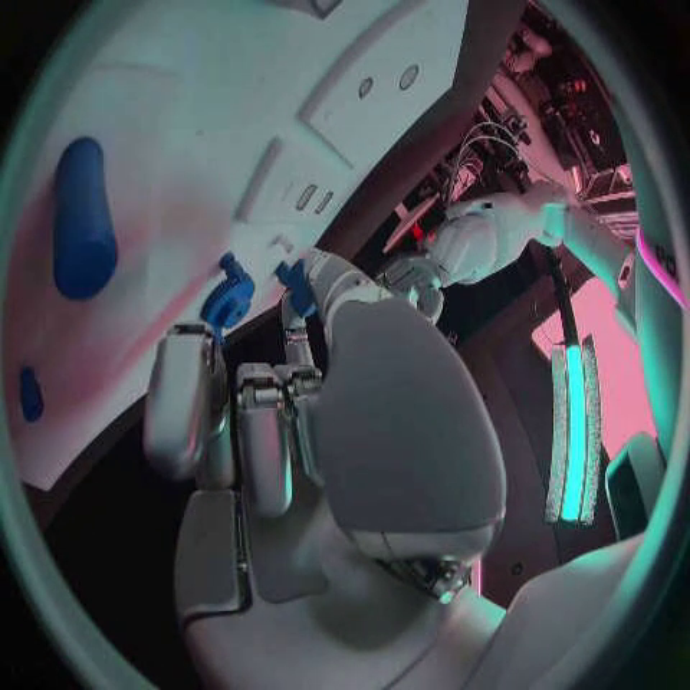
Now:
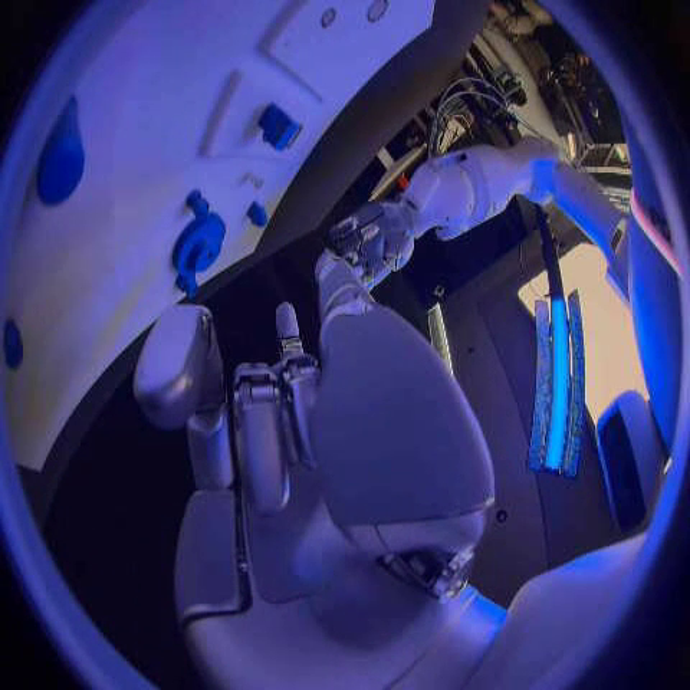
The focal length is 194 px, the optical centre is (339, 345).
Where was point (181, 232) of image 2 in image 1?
[213, 290]
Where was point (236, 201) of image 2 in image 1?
[265, 261]
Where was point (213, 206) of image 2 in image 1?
[245, 268]
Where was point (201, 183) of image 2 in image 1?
[235, 246]
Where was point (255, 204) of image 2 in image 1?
[283, 264]
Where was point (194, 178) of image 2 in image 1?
[229, 242]
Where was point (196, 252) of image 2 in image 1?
[226, 310]
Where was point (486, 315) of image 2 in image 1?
[500, 361]
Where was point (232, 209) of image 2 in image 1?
[261, 269]
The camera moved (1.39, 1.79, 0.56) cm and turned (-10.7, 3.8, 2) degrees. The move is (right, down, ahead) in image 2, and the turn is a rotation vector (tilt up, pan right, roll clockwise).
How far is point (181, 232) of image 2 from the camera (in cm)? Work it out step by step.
Match in image 1: (213, 290)
Lens distortion: too large to triangulate
Depth ≈ 12.5 cm
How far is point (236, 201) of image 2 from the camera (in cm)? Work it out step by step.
Match in image 1: (265, 261)
Lens distortion: too large to triangulate
Depth ≈ 16.8 cm
